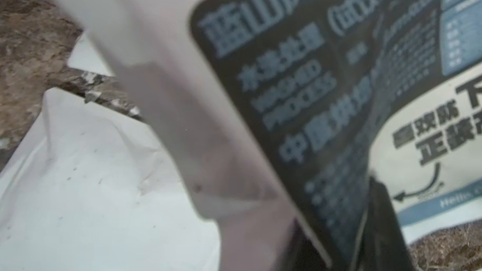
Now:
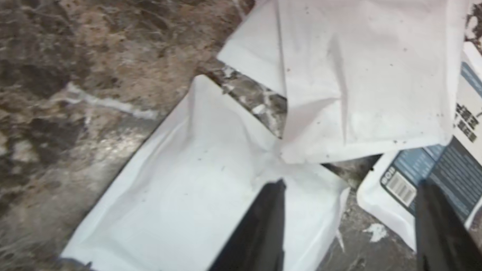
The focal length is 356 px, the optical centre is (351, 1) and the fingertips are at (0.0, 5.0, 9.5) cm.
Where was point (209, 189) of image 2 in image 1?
[88, 206]
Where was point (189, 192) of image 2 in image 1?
[64, 215]
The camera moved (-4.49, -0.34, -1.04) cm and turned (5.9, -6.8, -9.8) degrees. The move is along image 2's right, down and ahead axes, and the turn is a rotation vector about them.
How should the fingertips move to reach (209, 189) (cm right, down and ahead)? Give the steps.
In image 1: (88, 206)
Lens distortion: small
Corrected for the turn = (88, 206) rotated by (-5.9, 6.8, 9.8) degrees = (103, 193)
Disparity in x = 103 − 209 = -106 px
Pixels from centre = 103 − 351 = -248 px
Depth = (focal length × move right − pixels from centre × move ahead) ÷ disparity = (356 × (-4.49) − (-248) × (-1.04)) ÷ (-106) = (-1598.44 − 257.92) ÷ (-106) = -1856.36 ÷ (-106) = 17.5 cm
Right of the camera ≈ -7.0 cm
Down from the camera ≈ 8.6 cm
From the fingertips = (right, down, depth) − fingertips = (-7.0, 8.6, 17.5) − (0.0, 5.0, 9.5) = (-7.0, 3.6, 8.0) cm
Between the fingers? no
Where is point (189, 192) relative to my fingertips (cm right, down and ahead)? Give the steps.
In image 1: (64, 215)
Lens distortion: small
Corrected for the turn = (64, 215) rotated by (-5.9, 6.8, 9.8) degrees = (81, 197)
Disparity in x = 81 − 189 = -108 px
Pixels from centre = 81 − 351 = -270 px
Depth = (focal length × move right − pixels from centre × move ahead) ÷ disparity = (356 × (-4.49) − (-270) × (-1.04)) ÷ (-108) = (-1598.44 − 280.8) ÷ (-108) = -1879.24 ÷ (-108) = 17.4 cm
Right of the camera ≈ -7.9 cm
Down from the camera ≈ 8.7 cm
From the fingertips = (right, down, depth) − fingertips = (-7.9, 8.7, 17.4) − (0.0, 5.0, 9.5) = (-7.9, 3.7, 7.9) cm
Between the fingers? no
